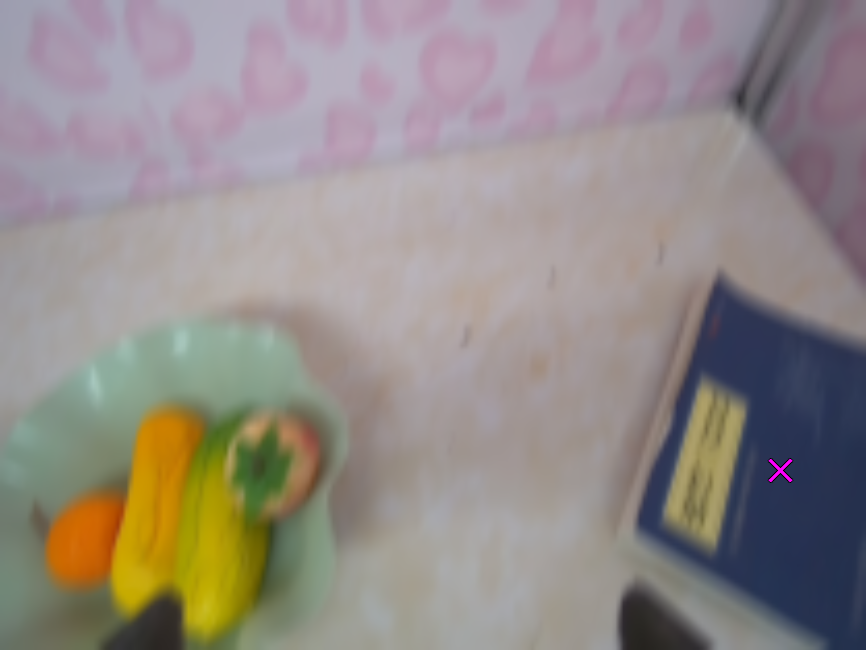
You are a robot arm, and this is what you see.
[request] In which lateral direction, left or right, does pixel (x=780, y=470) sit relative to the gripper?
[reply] Right.
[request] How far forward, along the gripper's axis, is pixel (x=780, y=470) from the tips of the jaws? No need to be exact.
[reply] Roughly 148 mm.
